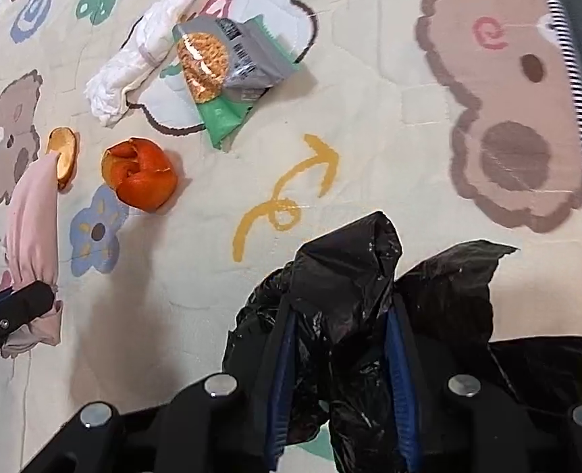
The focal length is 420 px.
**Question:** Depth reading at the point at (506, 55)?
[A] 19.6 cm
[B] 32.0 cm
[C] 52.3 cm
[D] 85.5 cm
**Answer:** [A] 19.6 cm

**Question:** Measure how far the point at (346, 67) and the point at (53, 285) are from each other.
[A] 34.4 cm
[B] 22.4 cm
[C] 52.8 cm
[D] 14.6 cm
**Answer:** [B] 22.4 cm

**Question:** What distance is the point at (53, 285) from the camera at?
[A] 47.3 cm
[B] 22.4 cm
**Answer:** [B] 22.4 cm

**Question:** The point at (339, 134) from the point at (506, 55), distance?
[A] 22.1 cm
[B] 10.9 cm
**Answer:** [B] 10.9 cm

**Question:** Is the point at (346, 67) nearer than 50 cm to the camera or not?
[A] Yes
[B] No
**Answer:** [A] Yes

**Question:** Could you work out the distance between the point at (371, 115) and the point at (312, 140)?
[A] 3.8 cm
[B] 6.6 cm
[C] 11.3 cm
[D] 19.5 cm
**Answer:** [A] 3.8 cm

